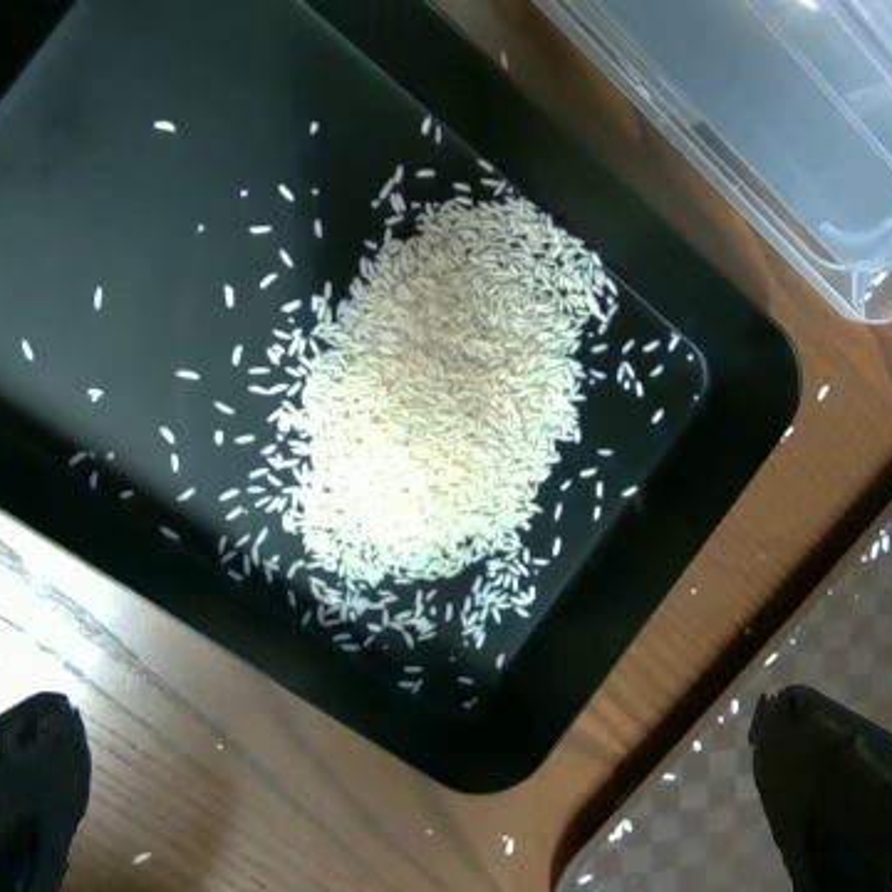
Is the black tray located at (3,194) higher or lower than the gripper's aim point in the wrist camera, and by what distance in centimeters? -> 3.4 centimetres up
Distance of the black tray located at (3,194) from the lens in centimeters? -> 24.7 centimetres
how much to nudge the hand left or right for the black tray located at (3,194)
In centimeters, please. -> 12.7 centimetres to the left
